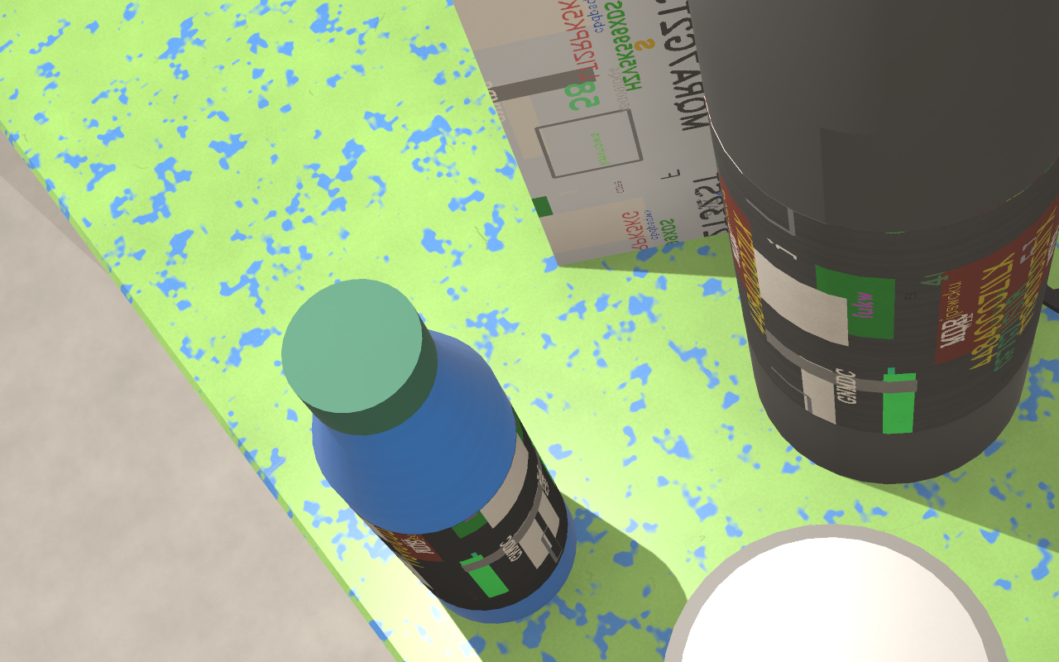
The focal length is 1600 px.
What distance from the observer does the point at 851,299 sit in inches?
13.25

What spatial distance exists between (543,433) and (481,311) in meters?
0.04

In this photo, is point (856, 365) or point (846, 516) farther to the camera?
point (846, 516)

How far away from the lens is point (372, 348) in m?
0.33

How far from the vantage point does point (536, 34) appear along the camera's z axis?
38.0 centimetres

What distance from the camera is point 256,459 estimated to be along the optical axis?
1.576 feet

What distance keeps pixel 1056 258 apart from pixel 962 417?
0.08 m

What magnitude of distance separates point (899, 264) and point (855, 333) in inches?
1.45

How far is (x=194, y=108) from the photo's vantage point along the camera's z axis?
0.54 meters

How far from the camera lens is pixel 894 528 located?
434 millimetres

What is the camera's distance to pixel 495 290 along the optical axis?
0.49 meters

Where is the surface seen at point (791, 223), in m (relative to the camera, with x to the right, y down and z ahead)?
(0.052, -0.021, 0.317)

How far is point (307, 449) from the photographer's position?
478 millimetres

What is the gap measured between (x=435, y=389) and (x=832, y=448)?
5.29 inches

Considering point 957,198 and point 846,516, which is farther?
point 846,516

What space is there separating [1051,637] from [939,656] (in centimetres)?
13.1

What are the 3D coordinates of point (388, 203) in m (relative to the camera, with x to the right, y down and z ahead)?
(-0.045, -0.040, 0.508)

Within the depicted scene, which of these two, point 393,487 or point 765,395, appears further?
point 765,395

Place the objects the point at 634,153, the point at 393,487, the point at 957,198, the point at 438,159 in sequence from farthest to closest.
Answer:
the point at 438,159
the point at 634,153
the point at 393,487
the point at 957,198

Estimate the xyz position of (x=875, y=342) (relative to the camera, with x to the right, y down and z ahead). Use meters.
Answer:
(0.077, 0.003, 0.354)

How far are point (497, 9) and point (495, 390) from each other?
8.8 centimetres

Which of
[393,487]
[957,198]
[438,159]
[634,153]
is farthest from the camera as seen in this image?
[438,159]

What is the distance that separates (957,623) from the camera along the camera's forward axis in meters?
0.30
